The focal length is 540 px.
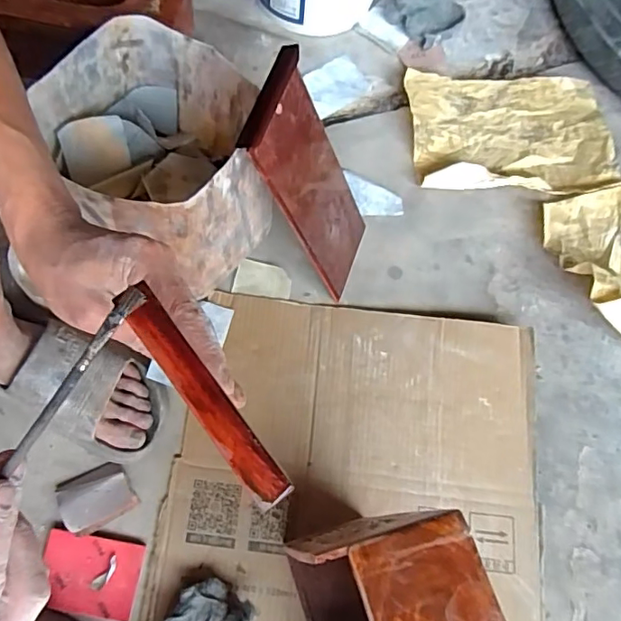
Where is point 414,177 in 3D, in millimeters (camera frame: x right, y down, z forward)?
(128, -167, 737)

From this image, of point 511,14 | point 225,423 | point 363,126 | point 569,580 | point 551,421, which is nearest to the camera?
point 225,423

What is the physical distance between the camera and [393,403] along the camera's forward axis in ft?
2.014

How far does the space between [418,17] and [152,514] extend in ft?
2.457

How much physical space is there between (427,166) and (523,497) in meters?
0.422

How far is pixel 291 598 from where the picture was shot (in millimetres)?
524

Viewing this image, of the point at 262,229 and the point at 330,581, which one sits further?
the point at 262,229

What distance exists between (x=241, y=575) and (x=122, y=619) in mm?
124

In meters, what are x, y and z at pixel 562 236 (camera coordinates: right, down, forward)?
(0.313, -0.088, 0.738)

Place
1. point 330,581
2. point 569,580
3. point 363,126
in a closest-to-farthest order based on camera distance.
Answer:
1. point 330,581
2. point 569,580
3. point 363,126

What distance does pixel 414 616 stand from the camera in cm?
30.2

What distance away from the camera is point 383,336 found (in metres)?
0.642

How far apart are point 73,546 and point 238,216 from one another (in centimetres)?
37.6

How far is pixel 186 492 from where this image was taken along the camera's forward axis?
550 mm

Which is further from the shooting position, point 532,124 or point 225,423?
point 532,124

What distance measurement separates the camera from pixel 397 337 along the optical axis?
0.643m

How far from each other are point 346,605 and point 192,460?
0.694 ft

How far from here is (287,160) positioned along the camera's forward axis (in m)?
0.518

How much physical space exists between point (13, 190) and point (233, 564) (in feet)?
1.333

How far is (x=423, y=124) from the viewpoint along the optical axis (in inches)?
30.04

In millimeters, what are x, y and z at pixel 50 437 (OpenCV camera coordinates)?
(-285, 139, 548)

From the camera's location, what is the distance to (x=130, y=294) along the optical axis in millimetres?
237

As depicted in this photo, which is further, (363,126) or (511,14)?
(511,14)
